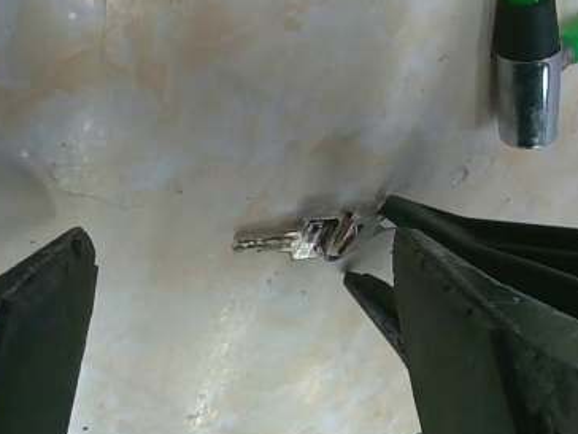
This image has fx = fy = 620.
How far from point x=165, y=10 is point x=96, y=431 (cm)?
around 13.7 centimeters

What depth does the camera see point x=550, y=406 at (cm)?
around 7.5 centimeters

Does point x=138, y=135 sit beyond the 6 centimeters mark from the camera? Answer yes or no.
yes

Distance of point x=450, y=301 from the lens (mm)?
around 109 millimeters

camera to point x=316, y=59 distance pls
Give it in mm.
around 181 millimeters

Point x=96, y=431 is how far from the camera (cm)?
around 20.2 centimeters

